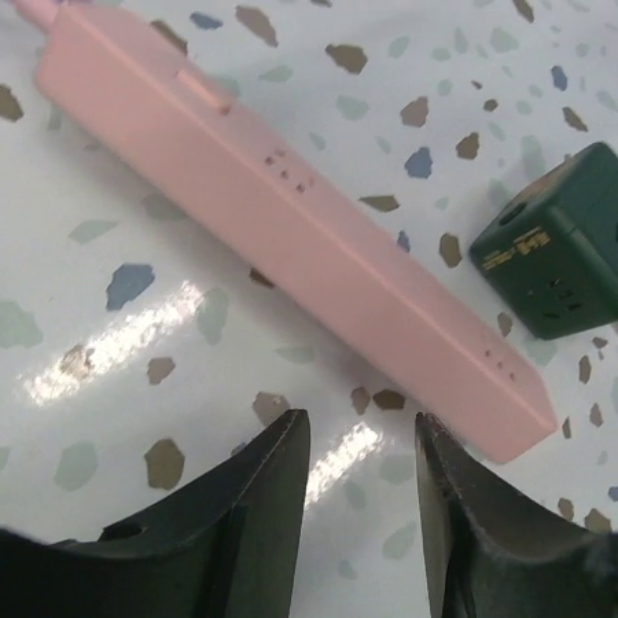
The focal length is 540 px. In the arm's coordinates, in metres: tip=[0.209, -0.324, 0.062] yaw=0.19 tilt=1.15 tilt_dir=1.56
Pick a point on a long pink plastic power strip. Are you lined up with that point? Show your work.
Long pink plastic power strip: pixel (109, 69)
Going straight down, the gripper lands at: (305, 435)
Error right in the picture ≈ -0.074 m
Error up in the picture ≈ 0.096 m
Picture right, in the arm's axes = (cos(yaw), sin(yaw)) = (cos(0.19), sin(0.19)) = (0.982, 0.189)
Picture up, in the arm's axes = (-sin(yaw), cos(yaw)) = (-0.189, 0.982)
Move = error right × picture right + error up × picture up = -0.074 × (0.982, 0.189) + 0.096 × (-0.189, 0.982) = (-0.091, 0.080) m
Target = tip + move = (0.209, -0.324) + (-0.091, 0.080) = (0.118, -0.244) m
Distance to move = √((-0.091)² + 0.080²) = 0.121 m
Lined up (within 0.02 m)? 0.121 ≥ 0.02, so no
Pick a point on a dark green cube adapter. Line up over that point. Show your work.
Dark green cube adapter: pixel (576, 253)
Going straight down, the gripper lands at: (305, 435)
Error right in the picture ≈ 0.087 m
Error up in the picture ≈ 0.067 m
Picture right, in the arm's axes = (cos(yaw), sin(yaw)) = (cos(0.19), sin(0.19)) = (0.982, 0.189)
Picture up, in the arm's axes = (-sin(yaw), cos(yaw)) = (-0.189, 0.982)
Move = error right × picture right + error up × picture up = 0.087 × (0.982, 0.189) + 0.067 × (-0.189, 0.982) = (0.073, 0.082) m
Target = tip + move = (0.209, -0.324) + (0.073, 0.082) = (0.282, -0.242) m
Distance to move = √(0.073² + 0.082²) = 0.110 m
Already lined up (within 0.02 m)? 0.110 ≥ 0.02, so no
